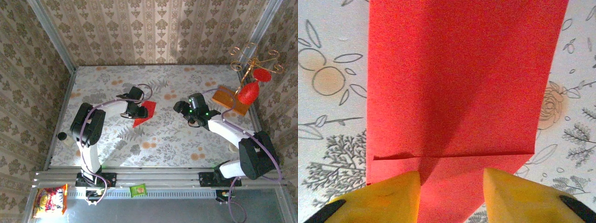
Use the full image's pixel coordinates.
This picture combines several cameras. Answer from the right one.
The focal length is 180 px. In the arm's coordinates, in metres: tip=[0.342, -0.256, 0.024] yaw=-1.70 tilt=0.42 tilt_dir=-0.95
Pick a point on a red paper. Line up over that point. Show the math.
Red paper: at (456, 84)
Spot straight below the gripper: (449, 174)
Error right in the picture ~ 0.004 m
Error up in the picture ~ 0.048 m
Picture right, in the arm's axes = (cos(yaw), sin(yaw)) = (cos(-1.70), sin(-1.70)) = (-0.129, -0.992)
Picture up, in the arm's axes = (-sin(yaw), cos(yaw)) = (0.992, -0.129)
Move = error right * picture right + error up * picture up = 0.004 * (-0.129, -0.992) + 0.048 * (0.992, -0.129) = (0.047, -0.010) m
Goal = tip + move = (0.342, -0.256) + (0.047, -0.010) = (0.389, -0.266) m
Distance to move = sqrt(0.047**2 + (-0.010)**2) = 0.048 m
Lined up before moving (within 0.02 m)? 0.048 >= 0.02, so no
